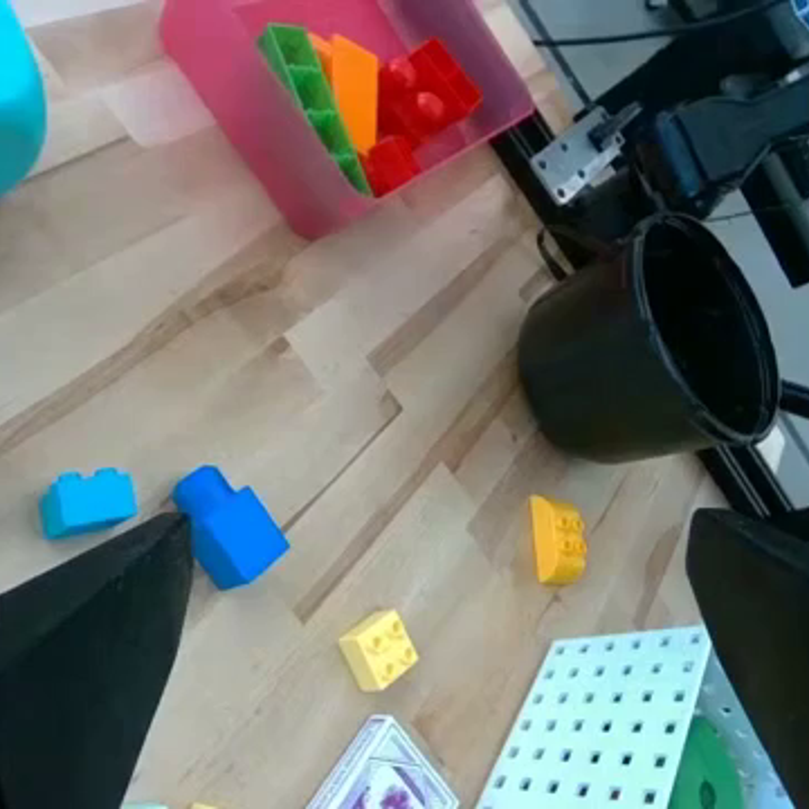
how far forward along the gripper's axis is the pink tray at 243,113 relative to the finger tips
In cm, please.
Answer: 38.2 centimetres
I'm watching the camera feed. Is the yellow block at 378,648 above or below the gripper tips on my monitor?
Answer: below
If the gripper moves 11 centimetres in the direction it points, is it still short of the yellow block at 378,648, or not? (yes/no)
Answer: yes
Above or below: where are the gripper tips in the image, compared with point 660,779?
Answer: above
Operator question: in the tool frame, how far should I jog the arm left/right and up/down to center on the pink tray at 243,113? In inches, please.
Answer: left 3.8 inches and up 3.0 inches
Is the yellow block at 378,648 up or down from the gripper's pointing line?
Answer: down
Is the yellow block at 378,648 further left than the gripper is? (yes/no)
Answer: yes
